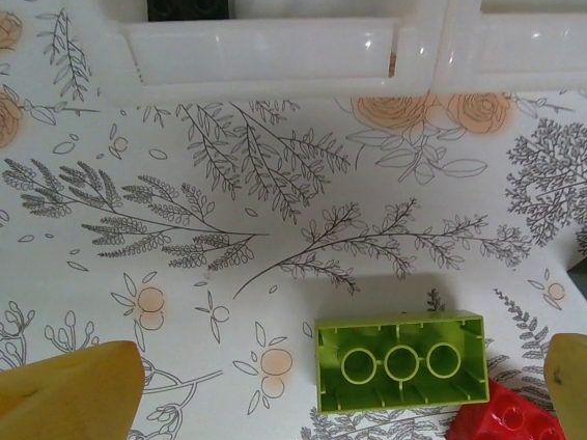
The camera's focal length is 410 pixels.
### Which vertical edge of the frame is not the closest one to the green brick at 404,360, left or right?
left

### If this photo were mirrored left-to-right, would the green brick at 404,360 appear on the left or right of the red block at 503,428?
right

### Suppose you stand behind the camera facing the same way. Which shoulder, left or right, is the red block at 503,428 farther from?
left

